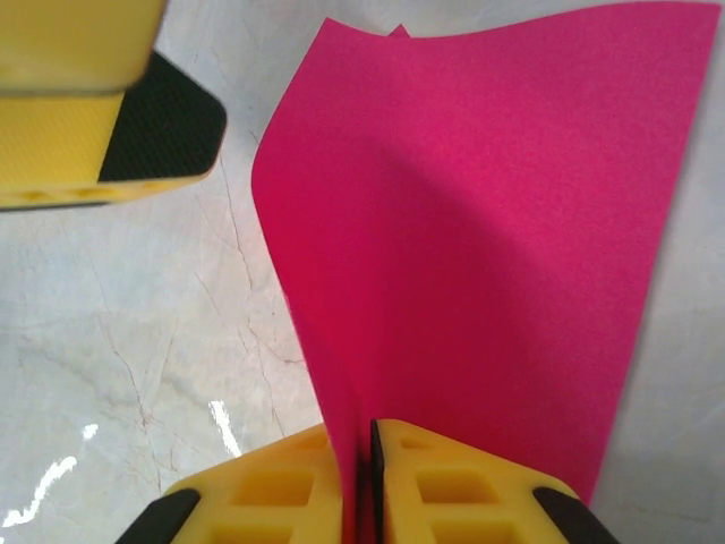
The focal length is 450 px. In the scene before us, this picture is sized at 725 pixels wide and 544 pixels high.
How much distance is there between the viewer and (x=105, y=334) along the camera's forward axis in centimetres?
18.3

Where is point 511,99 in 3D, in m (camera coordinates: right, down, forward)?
(0.034, -0.038, 0.097)

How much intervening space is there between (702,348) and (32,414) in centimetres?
25.7

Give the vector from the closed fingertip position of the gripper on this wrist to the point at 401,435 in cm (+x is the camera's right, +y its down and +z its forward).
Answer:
(0.6, -0.6, -1.3)

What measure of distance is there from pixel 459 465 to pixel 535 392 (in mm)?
24

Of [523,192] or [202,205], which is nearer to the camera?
[523,192]

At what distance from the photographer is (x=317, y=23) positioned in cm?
14.4

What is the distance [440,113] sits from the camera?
0.11 metres

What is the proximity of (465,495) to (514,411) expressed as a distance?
0.073ft

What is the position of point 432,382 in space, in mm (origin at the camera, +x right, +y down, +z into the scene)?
(16, 23, 96)

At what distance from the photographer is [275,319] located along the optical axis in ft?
0.43

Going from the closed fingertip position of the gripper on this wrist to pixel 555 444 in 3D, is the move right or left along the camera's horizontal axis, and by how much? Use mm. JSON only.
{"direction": "right", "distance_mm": 35}

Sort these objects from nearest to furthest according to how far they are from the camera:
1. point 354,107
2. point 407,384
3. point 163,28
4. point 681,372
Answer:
point 681,372 < point 407,384 < point 354,107 < point 163,28

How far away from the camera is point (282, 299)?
13.0cm

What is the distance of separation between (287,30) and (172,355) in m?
0.12

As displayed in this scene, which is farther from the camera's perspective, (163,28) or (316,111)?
(163,28)

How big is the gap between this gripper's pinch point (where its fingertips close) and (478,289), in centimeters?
4.0

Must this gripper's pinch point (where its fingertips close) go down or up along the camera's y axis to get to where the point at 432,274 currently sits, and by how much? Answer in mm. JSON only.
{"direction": "up", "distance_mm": 35}

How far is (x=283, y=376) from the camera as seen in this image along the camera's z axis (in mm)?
124

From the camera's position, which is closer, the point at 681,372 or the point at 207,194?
the point at 681,372

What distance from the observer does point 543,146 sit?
91 millimetres

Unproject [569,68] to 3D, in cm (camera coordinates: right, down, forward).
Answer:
(4.4, -4.2, 9.1)

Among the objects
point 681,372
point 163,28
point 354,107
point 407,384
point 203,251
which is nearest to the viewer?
point 681,372

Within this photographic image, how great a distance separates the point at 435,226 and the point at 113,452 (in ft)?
0.48

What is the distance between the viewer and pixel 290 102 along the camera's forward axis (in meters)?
0.14

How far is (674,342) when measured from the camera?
0.07m
